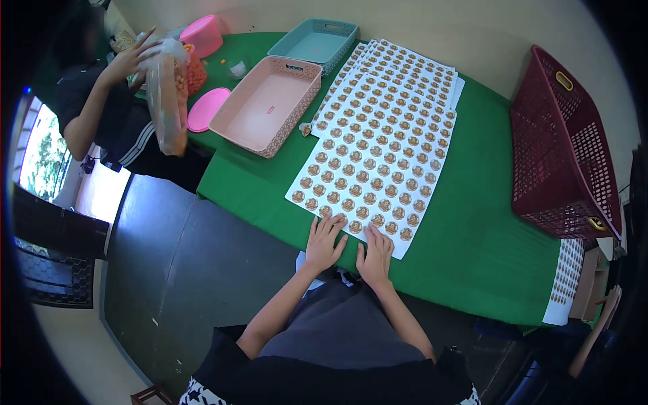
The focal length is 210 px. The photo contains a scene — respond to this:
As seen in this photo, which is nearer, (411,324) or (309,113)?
(411,324)

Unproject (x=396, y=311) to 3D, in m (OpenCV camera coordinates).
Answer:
(0.136, 0.234, 0.356)

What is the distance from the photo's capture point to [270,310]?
13.50 inches

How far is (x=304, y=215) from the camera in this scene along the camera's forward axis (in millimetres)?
498

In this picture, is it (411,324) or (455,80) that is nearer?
(411,324)

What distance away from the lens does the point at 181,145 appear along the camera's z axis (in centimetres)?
56.7

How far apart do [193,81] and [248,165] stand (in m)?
0.542

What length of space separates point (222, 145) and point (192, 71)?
0.444 m

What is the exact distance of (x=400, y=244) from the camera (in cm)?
45.0

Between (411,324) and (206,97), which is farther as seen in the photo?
(206,97)

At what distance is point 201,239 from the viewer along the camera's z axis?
4.373 ft

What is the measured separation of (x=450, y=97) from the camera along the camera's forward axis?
21.54 inches

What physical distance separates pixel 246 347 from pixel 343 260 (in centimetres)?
28.0

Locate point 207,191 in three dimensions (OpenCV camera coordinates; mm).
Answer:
(-361, -12, 541)

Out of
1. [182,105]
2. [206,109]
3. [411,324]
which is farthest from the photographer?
[206,109]

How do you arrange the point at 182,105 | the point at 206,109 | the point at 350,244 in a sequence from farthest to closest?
the point at 206,109, the point at 182,105, the point at 350,244

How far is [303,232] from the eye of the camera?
0.488m

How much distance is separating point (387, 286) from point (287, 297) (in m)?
0.207

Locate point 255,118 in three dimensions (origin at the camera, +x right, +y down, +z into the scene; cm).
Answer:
(-22.5, -23.5, 57.2)

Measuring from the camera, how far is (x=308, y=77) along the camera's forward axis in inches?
23.25

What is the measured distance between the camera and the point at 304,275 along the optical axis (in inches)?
15.99

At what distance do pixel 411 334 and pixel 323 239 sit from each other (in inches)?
11.00

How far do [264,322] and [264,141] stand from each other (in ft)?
1.443
